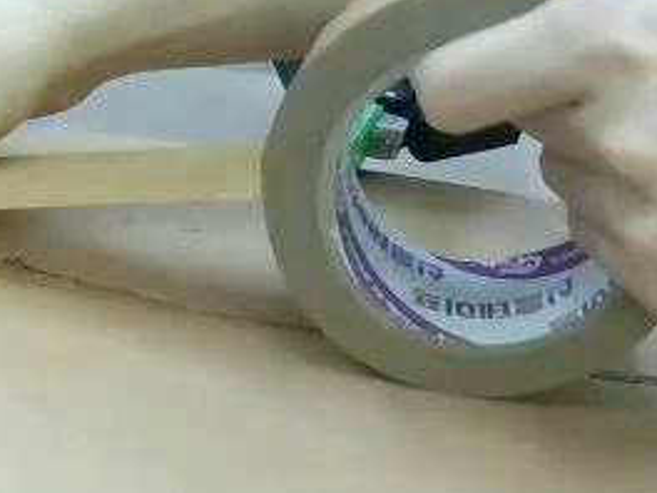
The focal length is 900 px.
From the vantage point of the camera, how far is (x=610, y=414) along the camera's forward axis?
0.769 ft

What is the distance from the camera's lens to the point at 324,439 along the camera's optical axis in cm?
21.2

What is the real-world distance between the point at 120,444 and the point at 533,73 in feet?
0.414

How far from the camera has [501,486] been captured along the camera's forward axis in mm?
204

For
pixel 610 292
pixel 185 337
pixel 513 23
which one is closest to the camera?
pixel 513 23

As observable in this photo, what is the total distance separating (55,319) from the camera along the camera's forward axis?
0.246 metres

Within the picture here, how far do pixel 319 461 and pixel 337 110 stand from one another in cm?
8.2

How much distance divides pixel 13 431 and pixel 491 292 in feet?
0.447

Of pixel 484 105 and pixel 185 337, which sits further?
pixel 185 337

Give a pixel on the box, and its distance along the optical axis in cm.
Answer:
[93, 454], 19.7 cm

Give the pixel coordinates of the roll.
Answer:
(466, 192)

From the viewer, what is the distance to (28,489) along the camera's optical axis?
0.184m

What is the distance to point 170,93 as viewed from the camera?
2.548 feet

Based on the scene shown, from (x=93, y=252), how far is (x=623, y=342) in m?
0.166

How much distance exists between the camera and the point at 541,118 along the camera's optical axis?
0.199m

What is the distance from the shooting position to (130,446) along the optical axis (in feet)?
0.660

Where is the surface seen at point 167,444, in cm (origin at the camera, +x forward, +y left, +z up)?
(20.4, 3.8, -4.6)

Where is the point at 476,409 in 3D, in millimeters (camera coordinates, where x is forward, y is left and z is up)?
(230, -39, -42)
